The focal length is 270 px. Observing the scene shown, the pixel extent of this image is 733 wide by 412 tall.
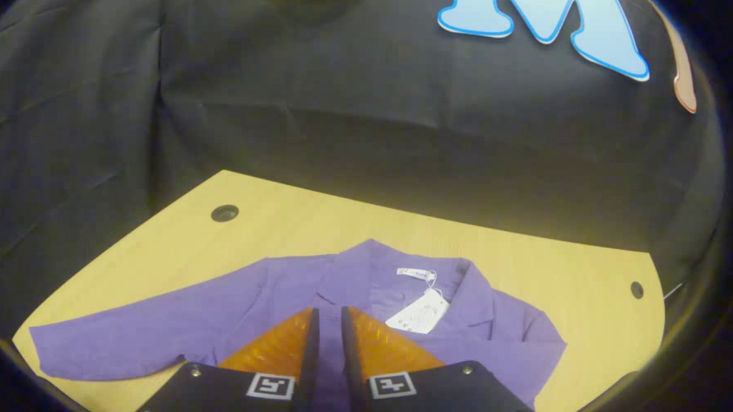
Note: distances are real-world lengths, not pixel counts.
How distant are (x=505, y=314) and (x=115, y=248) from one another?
0.621 metres

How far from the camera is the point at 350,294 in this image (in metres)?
0.305

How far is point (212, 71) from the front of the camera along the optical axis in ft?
1.483

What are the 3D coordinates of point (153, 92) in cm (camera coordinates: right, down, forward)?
(-61.9, -37.4, 51.9)

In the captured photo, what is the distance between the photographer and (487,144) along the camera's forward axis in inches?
14.28

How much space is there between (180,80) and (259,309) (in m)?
0.669

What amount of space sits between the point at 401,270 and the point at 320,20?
18.54 inches

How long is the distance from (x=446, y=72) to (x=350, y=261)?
1.097 feet

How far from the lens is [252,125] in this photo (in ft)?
1.641

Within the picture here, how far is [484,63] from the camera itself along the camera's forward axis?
0.298 metres

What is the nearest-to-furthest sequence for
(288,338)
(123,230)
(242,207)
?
(288,338)
(242,207)
(123,230)

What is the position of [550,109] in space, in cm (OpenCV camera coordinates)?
(27.5, -14.9, 29.2)

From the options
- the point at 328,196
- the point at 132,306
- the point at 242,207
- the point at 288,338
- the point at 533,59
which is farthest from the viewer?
the point at 328,196

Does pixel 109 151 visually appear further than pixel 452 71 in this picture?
Yes

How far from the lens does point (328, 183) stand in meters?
0.510

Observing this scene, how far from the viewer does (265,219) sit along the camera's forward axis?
43.4cm

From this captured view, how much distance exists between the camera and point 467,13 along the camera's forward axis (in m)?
0.263

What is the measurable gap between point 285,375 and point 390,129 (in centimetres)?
40.0

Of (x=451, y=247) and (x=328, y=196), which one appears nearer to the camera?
(x=451, y=247)

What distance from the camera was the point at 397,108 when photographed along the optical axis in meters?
0.384

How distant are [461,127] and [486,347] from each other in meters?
0.334

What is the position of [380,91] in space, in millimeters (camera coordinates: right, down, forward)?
(26, -202, 379)

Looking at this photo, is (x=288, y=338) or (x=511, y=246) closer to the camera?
(x=288, y=338)
